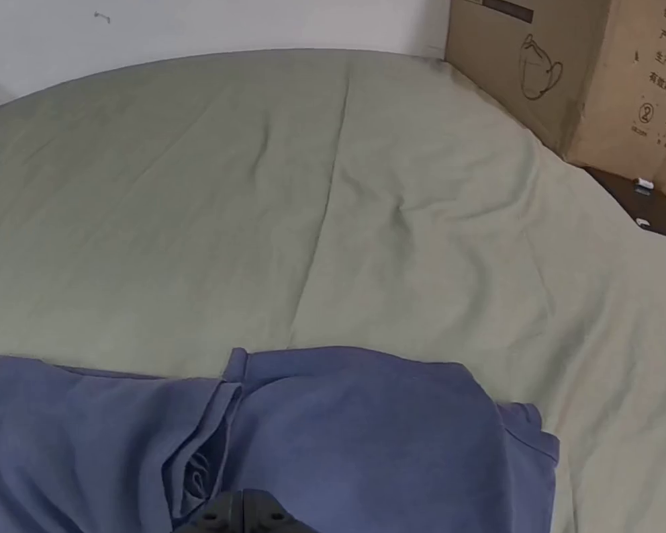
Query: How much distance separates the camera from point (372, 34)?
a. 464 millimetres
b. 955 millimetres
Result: b.
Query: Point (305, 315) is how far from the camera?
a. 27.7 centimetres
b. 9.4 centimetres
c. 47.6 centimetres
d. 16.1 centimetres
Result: a.
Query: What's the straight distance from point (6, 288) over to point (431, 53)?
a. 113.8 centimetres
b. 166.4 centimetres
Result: a.
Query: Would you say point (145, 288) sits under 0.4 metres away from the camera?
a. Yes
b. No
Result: a.
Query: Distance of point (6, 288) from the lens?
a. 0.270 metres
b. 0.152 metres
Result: a.
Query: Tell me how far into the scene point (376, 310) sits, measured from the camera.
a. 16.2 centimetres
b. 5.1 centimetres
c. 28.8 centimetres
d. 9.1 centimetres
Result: c.
